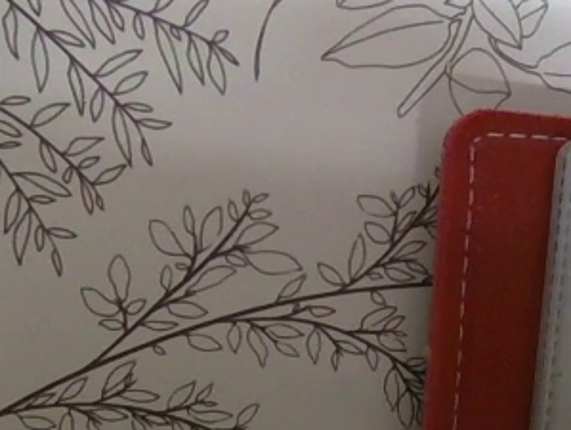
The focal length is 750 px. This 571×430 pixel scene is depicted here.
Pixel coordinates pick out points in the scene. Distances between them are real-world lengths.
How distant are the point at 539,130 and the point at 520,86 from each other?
1.2cm

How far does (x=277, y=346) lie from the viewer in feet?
0.33

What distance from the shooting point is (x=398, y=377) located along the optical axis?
102 millimetres

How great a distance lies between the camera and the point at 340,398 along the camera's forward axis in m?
0.10

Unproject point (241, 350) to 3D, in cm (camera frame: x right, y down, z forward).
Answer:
(-0.6, 1.8, 9.9)

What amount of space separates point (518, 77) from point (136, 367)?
6.5 centimetres

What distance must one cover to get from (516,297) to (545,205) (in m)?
0.01

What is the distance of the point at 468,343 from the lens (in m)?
0.10

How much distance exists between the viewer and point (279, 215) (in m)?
0.10

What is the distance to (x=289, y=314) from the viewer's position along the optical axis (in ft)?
0.33

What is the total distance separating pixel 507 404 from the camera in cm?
9.6

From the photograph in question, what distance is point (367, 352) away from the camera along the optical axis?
101mm

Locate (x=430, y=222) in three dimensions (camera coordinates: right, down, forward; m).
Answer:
(0.020, 0.001, 0.102)

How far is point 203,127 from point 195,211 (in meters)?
0.01

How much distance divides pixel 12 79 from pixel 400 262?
0.183 feet

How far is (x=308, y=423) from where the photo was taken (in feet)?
0.33

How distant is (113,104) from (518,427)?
0.220 feet

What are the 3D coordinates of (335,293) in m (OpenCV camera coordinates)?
(0.007, 0.011, 0.100)
